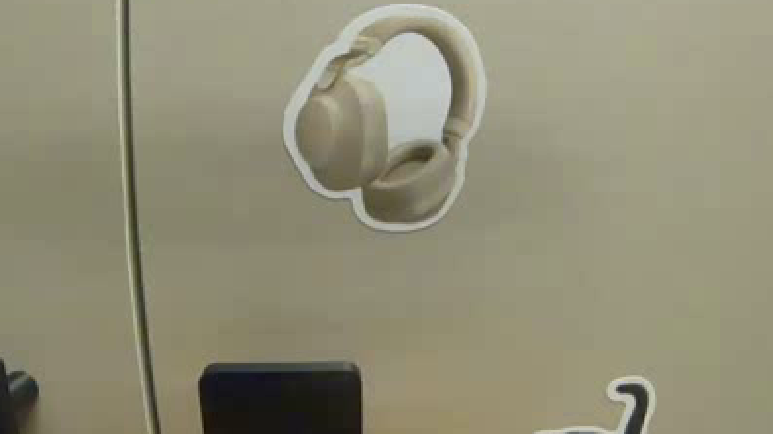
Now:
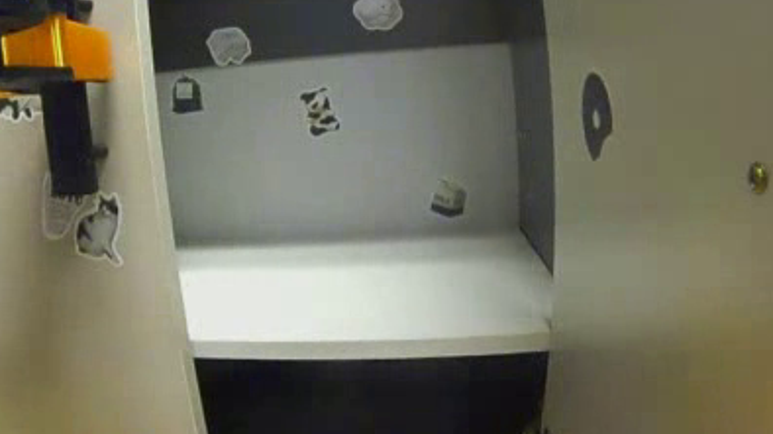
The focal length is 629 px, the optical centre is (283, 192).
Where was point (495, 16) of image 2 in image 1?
hidden
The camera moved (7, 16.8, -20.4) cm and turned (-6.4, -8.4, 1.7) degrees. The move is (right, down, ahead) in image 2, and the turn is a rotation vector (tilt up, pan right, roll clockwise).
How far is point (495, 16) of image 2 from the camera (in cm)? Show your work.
In image 1: hidden, so can't triangulate
Depth by eye ≈ 59.1 cm
